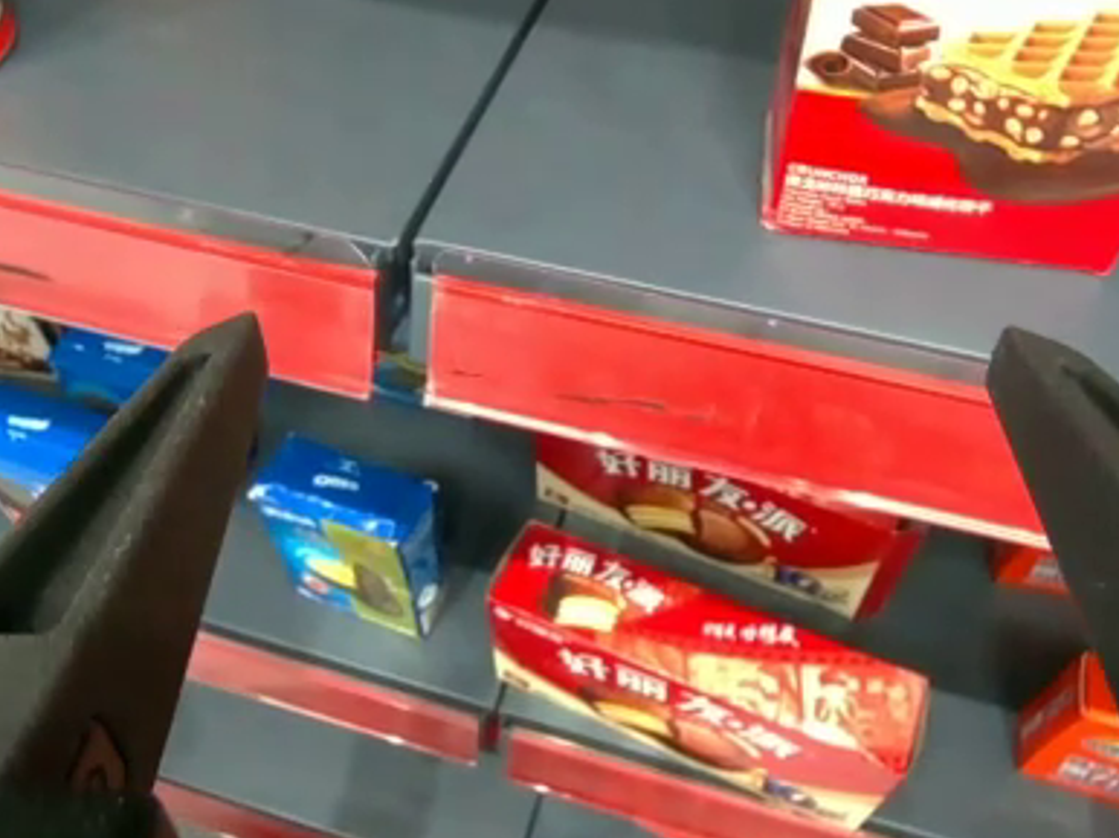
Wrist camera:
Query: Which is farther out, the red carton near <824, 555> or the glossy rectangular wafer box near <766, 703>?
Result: red carton
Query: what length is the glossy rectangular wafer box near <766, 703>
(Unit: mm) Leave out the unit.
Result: 239
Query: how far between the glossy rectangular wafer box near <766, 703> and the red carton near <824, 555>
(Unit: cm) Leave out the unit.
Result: 12.9
